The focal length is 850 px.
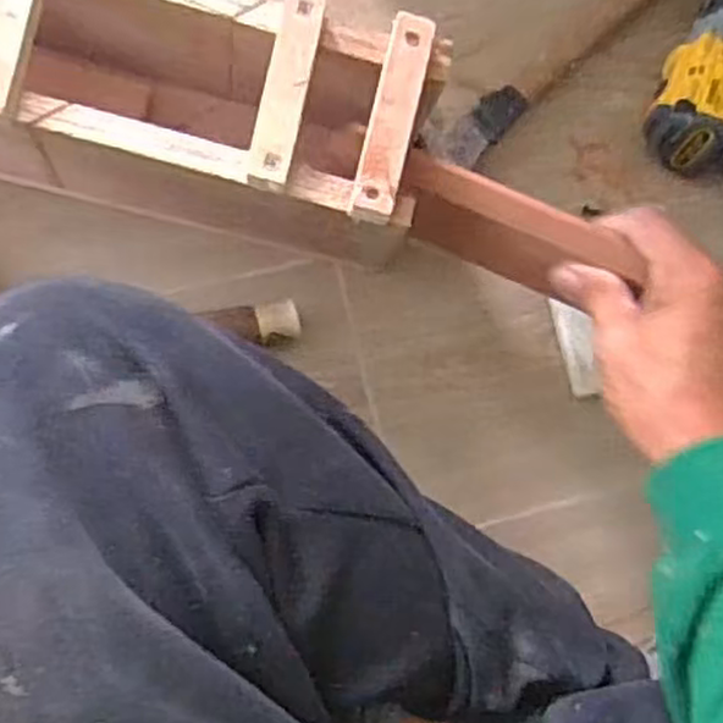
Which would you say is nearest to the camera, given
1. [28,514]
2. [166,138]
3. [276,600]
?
[28,514]

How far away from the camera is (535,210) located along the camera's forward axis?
0.477m

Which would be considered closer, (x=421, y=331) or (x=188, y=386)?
(x=188, y=386)

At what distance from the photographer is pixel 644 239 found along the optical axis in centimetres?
45.2

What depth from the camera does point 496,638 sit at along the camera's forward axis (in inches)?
17.68

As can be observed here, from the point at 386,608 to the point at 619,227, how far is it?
9.31 inches

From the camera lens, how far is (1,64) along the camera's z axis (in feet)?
1.427

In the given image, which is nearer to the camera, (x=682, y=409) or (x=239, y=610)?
(x=239, y=610)

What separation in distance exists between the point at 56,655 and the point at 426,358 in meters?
0.315

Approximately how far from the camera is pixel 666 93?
59.1 cm

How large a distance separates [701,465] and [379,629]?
0.175 meters

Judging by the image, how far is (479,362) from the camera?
582 millimetres

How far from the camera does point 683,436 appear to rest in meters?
0.411

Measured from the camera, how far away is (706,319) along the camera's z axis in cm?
42.1

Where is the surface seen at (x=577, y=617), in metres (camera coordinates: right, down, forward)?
(0.130, 0.155, 0.494)

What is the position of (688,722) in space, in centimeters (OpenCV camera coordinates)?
(15.8, 17.5, 39.2)

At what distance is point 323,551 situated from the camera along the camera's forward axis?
15.49 inches

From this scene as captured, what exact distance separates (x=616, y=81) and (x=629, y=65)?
14 millimetres

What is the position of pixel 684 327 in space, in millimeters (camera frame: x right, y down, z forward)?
(161, -15, 424)

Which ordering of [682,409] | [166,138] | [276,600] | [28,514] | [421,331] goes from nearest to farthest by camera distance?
[28,514] → [276,600] → [682,409] → [166,138] → [421,331]

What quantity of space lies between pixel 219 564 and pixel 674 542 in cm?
21.9

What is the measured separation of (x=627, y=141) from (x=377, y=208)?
0.264 metres

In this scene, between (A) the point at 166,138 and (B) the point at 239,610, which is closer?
(B) the point at 239,610
